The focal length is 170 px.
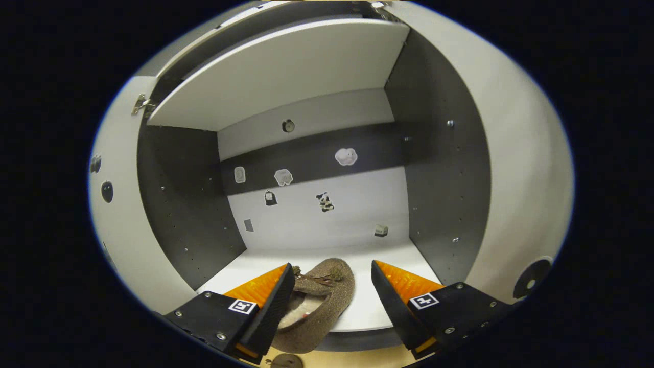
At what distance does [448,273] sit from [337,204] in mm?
300

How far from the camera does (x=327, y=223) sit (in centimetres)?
41.1

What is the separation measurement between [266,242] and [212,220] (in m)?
0.176

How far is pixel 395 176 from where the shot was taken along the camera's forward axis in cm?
36.6

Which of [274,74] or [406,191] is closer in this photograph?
[274,74]

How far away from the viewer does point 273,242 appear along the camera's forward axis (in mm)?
441

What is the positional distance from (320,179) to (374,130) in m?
0.188

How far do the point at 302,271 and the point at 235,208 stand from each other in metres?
0.283

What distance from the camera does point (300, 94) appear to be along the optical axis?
324 mm

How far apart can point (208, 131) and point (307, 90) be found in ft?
1.043

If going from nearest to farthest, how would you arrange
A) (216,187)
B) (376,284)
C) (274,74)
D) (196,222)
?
(376,284), (274,74), (196,222), (216,187)

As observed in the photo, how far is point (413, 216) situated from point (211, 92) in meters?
0.521

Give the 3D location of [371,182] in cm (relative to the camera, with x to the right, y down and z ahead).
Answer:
(10.2, -1.5, 37.7)

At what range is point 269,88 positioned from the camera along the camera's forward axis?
0.257 m

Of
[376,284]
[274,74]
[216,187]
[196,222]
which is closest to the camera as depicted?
[376,284]

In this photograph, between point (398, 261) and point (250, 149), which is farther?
point (250, 149)

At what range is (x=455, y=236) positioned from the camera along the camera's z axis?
155 mm

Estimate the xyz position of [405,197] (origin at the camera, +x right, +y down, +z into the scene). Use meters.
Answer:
(0.193, 0.027, 0.372)

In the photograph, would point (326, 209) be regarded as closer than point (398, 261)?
No

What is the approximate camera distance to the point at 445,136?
5.82 inches

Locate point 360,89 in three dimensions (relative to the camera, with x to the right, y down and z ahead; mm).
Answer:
(83, -279, 335)

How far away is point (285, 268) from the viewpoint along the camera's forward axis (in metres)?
0.130

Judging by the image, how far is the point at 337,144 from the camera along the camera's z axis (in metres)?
0.371
